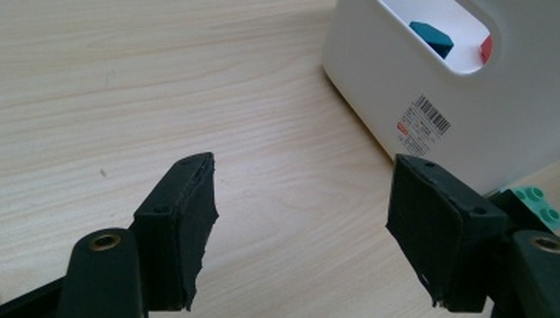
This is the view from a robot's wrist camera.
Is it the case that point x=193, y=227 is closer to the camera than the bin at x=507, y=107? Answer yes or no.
Yes
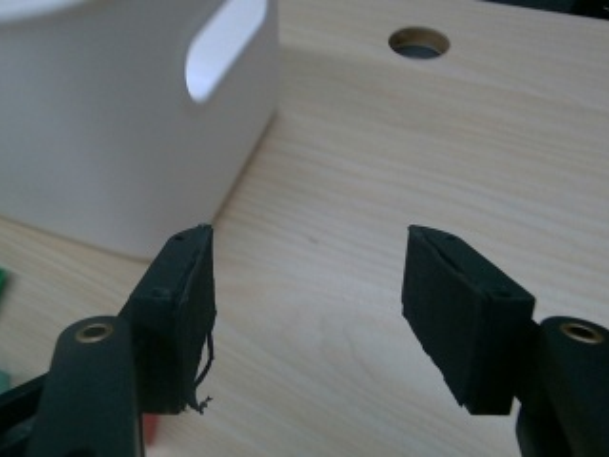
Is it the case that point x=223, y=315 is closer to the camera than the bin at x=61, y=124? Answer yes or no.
No
